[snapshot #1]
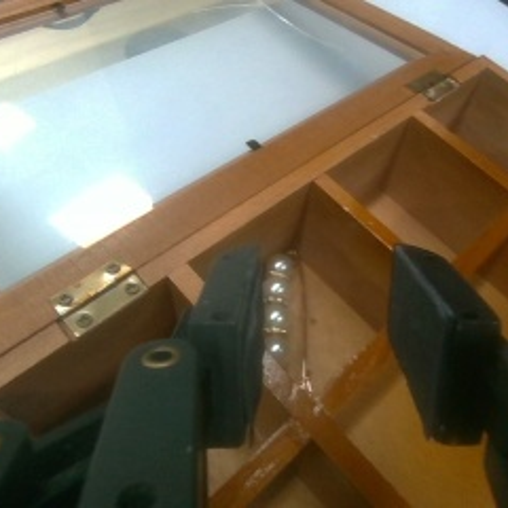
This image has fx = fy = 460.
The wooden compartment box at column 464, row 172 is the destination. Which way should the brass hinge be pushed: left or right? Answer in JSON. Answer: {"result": "right"}
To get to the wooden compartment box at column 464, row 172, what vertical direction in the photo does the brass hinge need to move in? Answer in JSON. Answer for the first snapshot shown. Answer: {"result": "up"}
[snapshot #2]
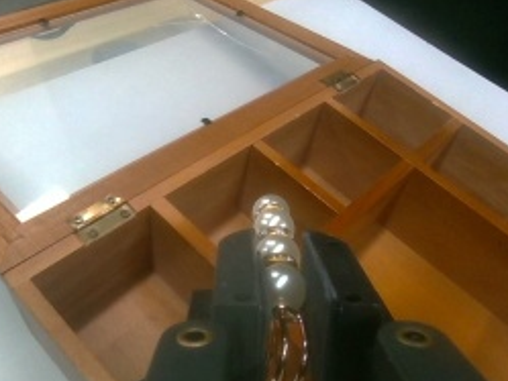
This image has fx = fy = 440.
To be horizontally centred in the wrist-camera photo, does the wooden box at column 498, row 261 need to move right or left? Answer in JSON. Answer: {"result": "left"}
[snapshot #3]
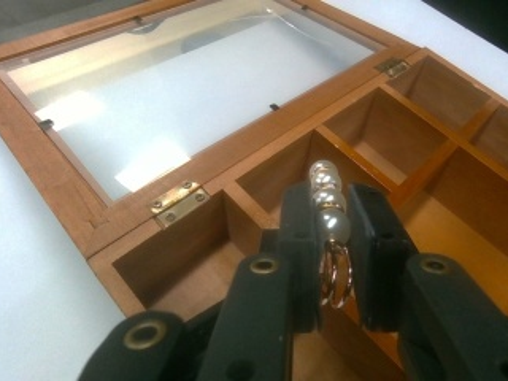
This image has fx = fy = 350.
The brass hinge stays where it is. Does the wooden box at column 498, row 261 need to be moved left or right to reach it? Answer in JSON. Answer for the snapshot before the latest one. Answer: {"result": "left"}
